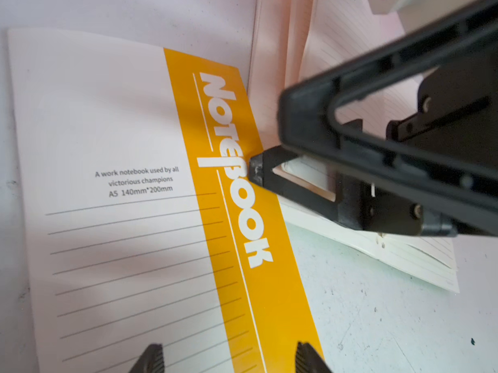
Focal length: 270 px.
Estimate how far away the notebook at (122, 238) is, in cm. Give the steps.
Actual span ≈ 15.3 cm
Edges: (26, 247), (284, 224)
Span in pixels = √((284 - 26)² + (247 - 224)²) = 259 px
Distance = focal length · actual span / span in pixels = 270 · 15.3 / 259 = 15.9 cm
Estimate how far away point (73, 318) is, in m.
0.121
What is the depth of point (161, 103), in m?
0.175
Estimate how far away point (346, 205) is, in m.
0.175
